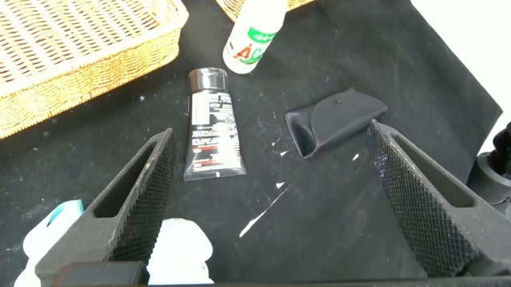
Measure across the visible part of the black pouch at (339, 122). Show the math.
Physical size ≈ 6.6 cm
Endpoints: (327, 98), (347, 137)
Apparent size = √((347 − 327)² + (137 − 98)²) = 44 px
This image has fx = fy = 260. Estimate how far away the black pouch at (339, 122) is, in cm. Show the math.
Depth = focal length × physical size ÷ apparent size = 260 × 6.6 ÷ 44 = 39.0 cm
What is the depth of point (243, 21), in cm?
30.6
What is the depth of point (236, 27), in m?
0.322
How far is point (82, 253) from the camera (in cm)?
6.4
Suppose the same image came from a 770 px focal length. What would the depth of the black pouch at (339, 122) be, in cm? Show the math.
Depth = focal length × physical size ÷ apparent size = 770 × 6.6 ÷ 44 = 115.5 cm
